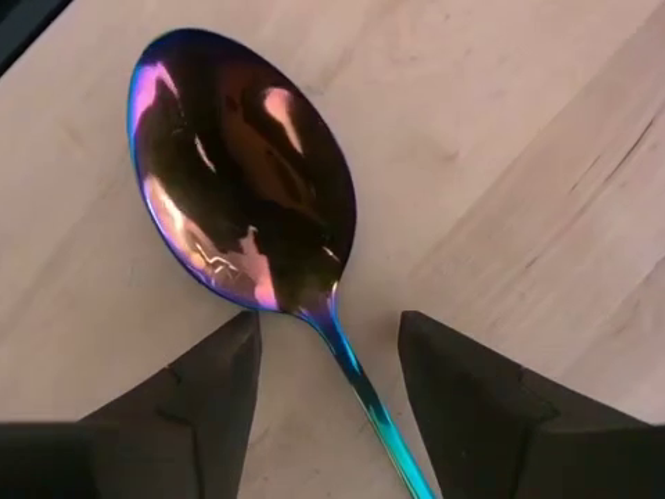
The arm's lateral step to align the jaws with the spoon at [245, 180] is 1.9 centimeters left.
